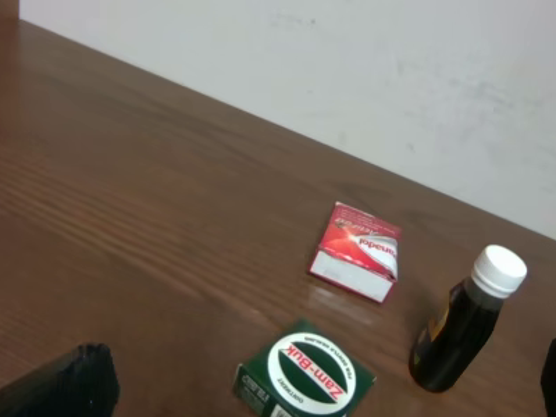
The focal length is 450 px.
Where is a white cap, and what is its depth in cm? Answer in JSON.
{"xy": [499, 267], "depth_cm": 27.7}
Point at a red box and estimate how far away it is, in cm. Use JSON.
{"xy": [353, 263], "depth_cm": 36.6}
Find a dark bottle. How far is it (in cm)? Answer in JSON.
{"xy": [456, 334], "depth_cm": 29.7}
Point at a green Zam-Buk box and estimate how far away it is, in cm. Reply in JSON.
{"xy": [305, 384], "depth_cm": 25.7}
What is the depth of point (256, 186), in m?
0.47
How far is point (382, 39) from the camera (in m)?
0.53
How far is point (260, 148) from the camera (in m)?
0.55
